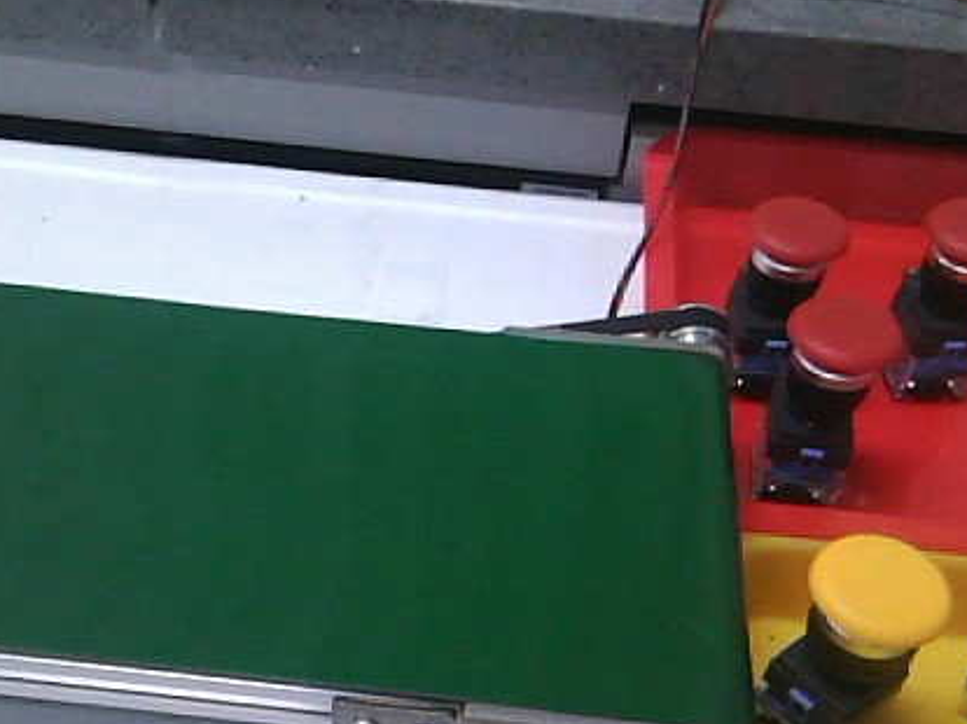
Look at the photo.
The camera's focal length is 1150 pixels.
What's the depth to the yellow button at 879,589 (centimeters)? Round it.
About 32 cm.

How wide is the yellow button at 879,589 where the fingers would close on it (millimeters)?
About 35 mm across.

